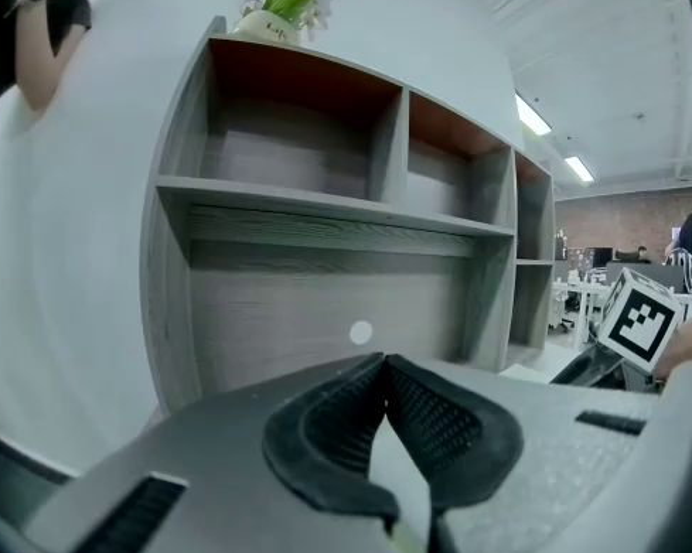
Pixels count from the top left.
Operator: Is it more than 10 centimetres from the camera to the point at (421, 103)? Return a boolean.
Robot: True
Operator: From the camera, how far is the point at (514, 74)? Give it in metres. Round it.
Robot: Around 1.21 metres.
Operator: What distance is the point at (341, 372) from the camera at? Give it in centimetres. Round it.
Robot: 9 centimetres or so.
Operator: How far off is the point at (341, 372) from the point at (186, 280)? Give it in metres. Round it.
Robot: About 0.33 metres apart.
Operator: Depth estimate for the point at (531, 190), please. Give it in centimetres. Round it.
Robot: Maybe 50 centimetres.
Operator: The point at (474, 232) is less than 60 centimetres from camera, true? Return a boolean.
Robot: True
